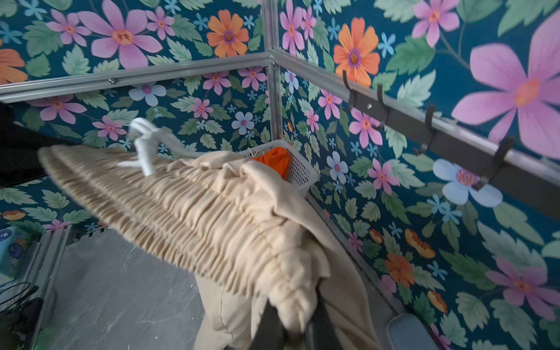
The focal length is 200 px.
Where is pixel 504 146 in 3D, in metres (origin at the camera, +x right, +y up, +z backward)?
(0.215, 0.022, -0.199)

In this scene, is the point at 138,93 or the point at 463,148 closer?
the point at 463,148

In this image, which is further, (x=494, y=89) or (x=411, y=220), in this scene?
(x=411, y=220)

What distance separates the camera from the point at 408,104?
304mm

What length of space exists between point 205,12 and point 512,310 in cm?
83.3

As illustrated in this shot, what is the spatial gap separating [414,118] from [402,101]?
5.4cm

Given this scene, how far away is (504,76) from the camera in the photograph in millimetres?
212

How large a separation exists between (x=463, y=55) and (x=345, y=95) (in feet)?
0.599

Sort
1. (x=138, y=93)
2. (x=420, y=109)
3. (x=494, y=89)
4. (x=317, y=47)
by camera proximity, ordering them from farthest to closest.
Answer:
(x=138, y=93), (x=317, y=47), (x=420, y=109), (x=494, y=89)

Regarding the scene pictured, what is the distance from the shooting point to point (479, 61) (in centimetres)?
22.6

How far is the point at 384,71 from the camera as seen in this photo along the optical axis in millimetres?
332

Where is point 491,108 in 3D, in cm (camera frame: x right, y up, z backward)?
(23.3, 6.7, -22.9)

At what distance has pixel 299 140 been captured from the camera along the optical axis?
68.6cm

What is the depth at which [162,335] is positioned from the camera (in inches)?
16.70

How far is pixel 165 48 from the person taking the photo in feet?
1.686

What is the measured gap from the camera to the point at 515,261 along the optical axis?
0.262 metres

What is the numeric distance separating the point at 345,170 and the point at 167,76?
0.531 m

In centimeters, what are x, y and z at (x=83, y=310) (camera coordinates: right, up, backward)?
(-49.2, -30.9, -45.9)

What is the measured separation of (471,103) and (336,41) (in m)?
0.263

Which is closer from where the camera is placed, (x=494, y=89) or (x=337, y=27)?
(x=494, y=89)

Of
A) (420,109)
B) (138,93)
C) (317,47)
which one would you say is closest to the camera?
(420,109)

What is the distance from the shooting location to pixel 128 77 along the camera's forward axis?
1.597 feet

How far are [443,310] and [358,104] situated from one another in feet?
1.347
